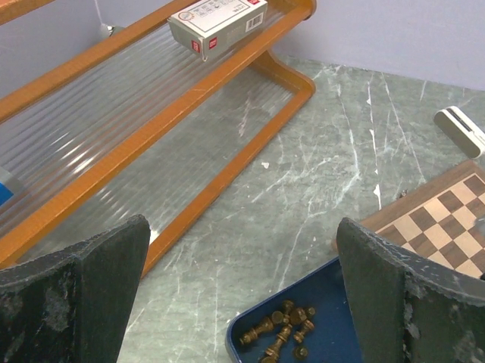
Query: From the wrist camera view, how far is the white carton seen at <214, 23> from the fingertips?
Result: Right now, the white carton seen at <214, 23> is 0.300 m from the gripper tips.
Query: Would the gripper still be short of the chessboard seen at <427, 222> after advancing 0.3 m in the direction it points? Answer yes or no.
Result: No.
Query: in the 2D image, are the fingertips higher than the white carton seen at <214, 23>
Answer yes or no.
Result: No.
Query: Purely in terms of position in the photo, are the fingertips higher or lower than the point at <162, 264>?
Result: In the photo, the fingertips appear higher than the point at <162, 264>.
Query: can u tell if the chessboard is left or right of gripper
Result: The lateral correction needed for the chessboard is to the right.
